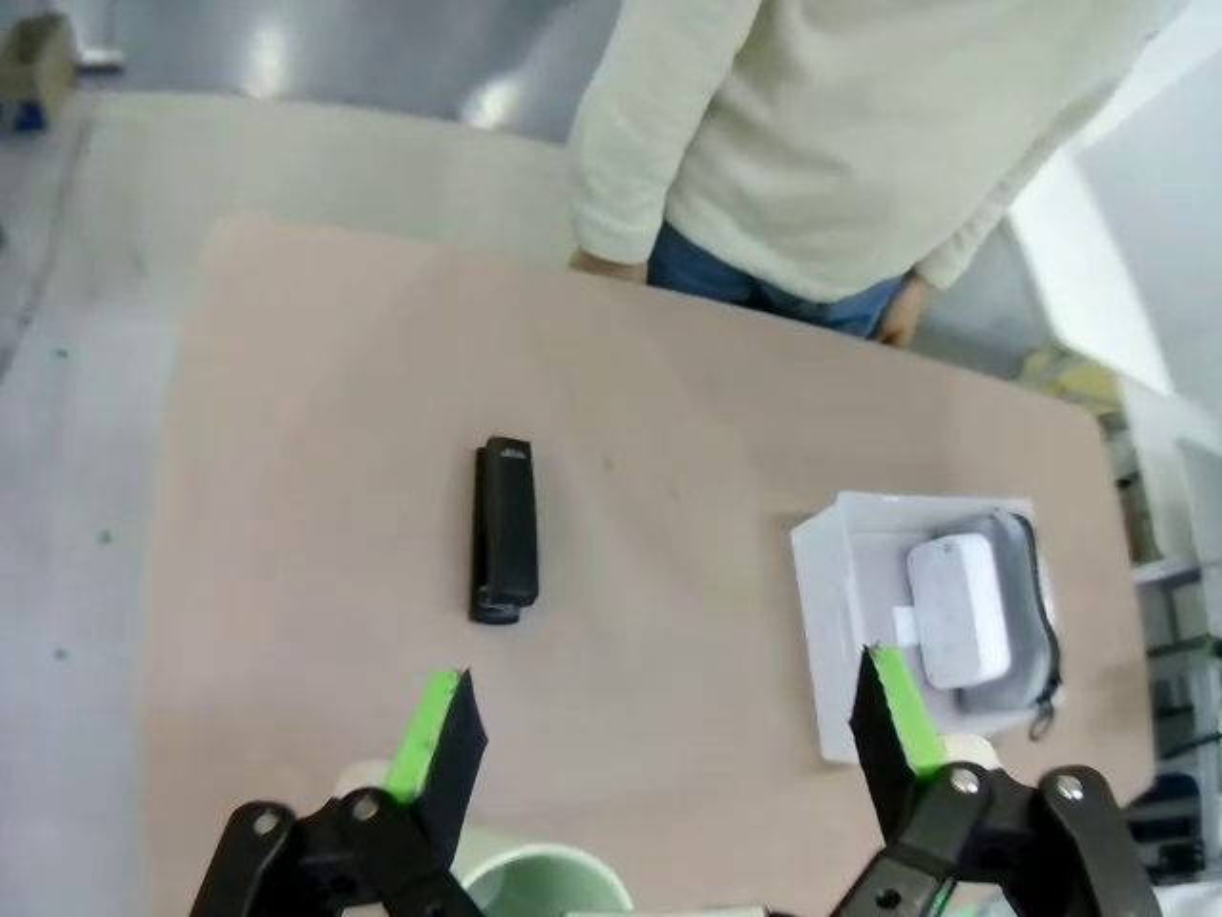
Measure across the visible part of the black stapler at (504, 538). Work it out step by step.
True size ≈ 12.0 cm
Opposite edges: (504, 438), (504, 623)
Size in pixels = 623 - 438 = 185 px
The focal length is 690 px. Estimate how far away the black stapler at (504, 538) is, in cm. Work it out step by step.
Depth = focal length · true size / size in pixels = 690 · 12.0 / 185 = 44.8 cm
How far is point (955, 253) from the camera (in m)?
0.68
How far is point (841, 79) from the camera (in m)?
0.43
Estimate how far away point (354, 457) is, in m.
0.44
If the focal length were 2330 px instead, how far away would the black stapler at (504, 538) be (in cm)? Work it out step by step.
Depth = focal length · true size / size in pixels = 2330 · 12.0 / 185 = 151.1 cm
